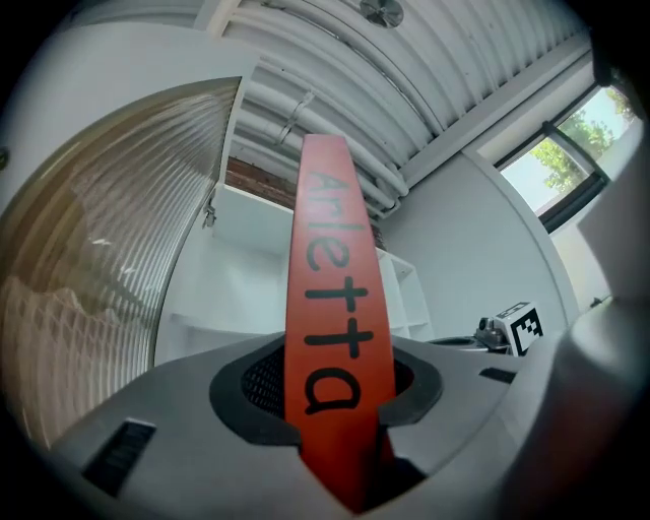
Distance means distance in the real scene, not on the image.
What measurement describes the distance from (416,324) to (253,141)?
1254 millimetres

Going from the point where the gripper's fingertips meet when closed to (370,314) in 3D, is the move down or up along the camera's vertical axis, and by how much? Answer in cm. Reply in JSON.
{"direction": "up", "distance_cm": 3.0}

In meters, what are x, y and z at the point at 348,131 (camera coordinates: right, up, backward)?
(0.194, 1.014, -1.010)

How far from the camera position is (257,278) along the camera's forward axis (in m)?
0.522

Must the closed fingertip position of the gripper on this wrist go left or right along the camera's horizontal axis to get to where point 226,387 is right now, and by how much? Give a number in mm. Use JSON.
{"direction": "left", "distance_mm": 45}

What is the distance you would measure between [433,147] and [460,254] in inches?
37.09

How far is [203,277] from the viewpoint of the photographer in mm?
411

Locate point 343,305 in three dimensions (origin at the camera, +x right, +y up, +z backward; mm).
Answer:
(8, -19, -62)

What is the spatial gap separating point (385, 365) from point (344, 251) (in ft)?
0.176

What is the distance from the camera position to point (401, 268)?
2.597 feet

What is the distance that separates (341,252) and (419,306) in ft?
2.880

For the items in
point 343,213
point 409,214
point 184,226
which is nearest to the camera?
point 343,213

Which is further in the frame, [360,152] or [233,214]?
[360,152]

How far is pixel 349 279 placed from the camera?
66 millimetres

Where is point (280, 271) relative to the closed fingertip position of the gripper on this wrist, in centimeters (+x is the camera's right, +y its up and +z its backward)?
(-17.5, 0.3, -46.3)

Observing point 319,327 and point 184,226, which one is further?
point 184,226

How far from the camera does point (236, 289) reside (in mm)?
461

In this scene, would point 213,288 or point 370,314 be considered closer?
point 370,314

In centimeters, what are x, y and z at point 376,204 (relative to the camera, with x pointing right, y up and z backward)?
(46.8, 48.8, -130.6)

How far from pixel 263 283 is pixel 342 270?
52.0 cm

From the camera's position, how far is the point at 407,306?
785mm

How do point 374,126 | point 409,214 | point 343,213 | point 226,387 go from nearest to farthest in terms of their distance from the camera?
1. point 226,387
2. point 343,213
3. point 374,126
4. point 409,214

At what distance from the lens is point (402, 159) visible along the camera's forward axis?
1204 mm

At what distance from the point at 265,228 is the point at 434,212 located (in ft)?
4.187

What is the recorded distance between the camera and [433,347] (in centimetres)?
6.3

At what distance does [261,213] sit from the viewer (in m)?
0.413

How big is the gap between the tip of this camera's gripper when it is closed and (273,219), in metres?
0.404
